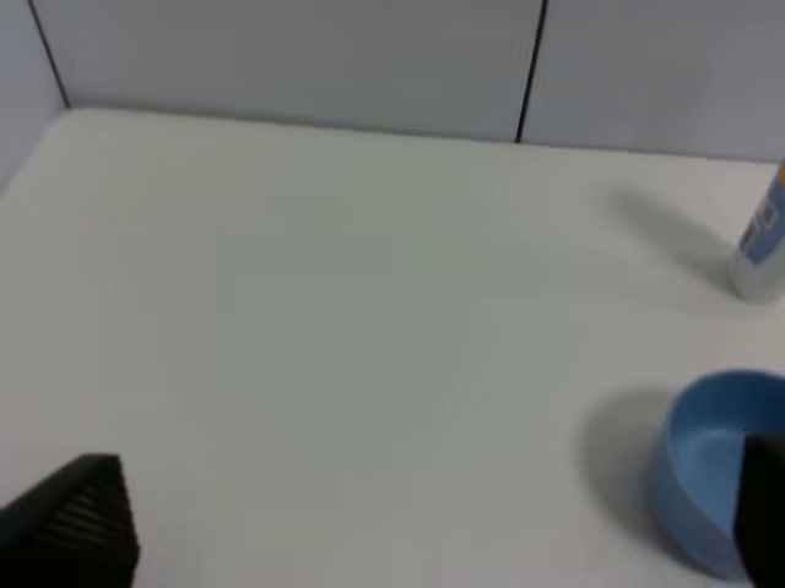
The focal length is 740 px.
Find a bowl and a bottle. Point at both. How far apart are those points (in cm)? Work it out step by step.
Bowl: pixel (693, 472), depth ≈ 42.5 cm
Bottle: pixel (756, 272), depth ≈ 52.7 cm
Difference in the image plane ≈ 14.4 cm
Depth difference = 52.7 − 42.5 = 10.2 cm
Straight-line distance = √(difference in the image plane² + depth difference²) = √(14.4² + 10.2²) = 17.6 cm
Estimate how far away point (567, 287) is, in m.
0.527
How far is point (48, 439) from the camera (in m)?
0.410
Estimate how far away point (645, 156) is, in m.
0.646
